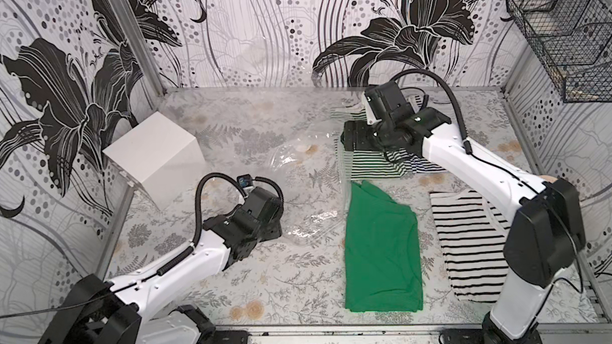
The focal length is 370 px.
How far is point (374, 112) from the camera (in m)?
0.71
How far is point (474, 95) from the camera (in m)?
1.22
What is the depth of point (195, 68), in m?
1.21
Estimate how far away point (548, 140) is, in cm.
107.6
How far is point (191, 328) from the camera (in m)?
0.63
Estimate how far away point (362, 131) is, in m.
0.79
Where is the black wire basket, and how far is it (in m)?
(587, 32), 0.918 m
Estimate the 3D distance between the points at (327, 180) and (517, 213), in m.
0.59
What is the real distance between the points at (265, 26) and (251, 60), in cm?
13.7
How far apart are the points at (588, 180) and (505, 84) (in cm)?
43.0
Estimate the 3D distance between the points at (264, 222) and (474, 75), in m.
0.91
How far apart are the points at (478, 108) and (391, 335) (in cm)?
73.8
